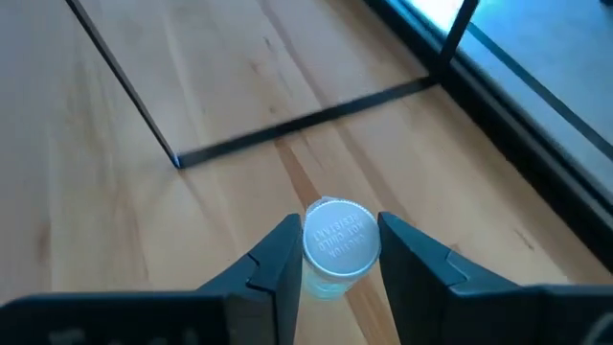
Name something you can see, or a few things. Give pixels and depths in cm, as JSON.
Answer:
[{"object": "pale blue bottle", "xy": [340, 245], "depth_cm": 9.7}]

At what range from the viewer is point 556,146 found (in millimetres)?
190

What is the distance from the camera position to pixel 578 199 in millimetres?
175

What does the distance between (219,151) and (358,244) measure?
0.132 meters

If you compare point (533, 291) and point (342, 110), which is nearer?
point (533, 291)

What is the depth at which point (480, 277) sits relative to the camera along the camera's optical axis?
2.51 inches

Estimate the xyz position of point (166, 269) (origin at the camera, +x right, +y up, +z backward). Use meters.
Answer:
(-0.077, -0.051, -0.161)

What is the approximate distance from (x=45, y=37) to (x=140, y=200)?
0.187 metres

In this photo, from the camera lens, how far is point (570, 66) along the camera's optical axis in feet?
5.199

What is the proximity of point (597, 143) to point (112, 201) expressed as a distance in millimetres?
1770

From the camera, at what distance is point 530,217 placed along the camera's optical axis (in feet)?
0.612

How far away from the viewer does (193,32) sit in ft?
0.865

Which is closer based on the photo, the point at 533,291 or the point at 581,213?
the point at 533,291

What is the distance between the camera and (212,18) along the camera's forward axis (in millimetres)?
274

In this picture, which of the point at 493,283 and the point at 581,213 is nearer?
the point at 493,283

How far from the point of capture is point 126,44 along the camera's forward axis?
25.2cm

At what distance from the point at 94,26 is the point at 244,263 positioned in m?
0.294

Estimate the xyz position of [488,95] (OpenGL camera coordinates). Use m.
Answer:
(0.121, 0.053, -0.213)
